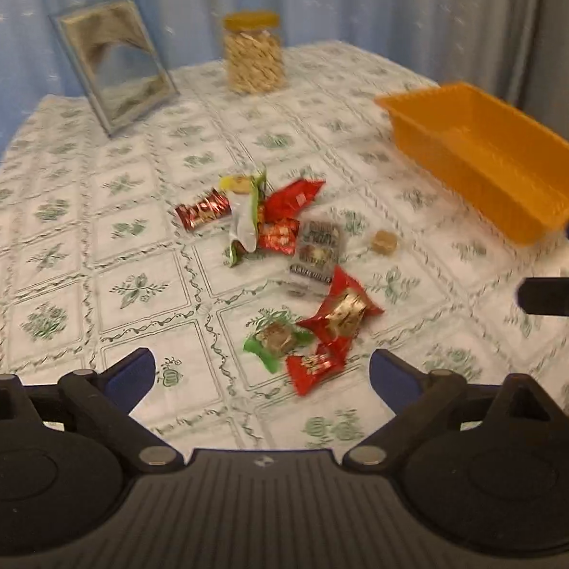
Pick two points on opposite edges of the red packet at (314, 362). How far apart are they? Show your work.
True size: about 3.2 cm
Endpoints: (291, 379), (330, 352)
Apparent size = sqrt((330 - 291)^2 + (379 - 352)^2) = 47 px
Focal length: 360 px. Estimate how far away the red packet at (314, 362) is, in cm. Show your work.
Depth = focal length * true size / apparent size = 360 * 3.2 / 47 = 24.5 cm
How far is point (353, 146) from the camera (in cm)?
43.0
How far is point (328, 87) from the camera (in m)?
0.558
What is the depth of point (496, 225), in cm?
31.9
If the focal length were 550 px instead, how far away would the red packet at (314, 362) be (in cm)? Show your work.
Depth = focal length * true size / apparent size = 550 * 3.2 / 47 = 37.4 cm
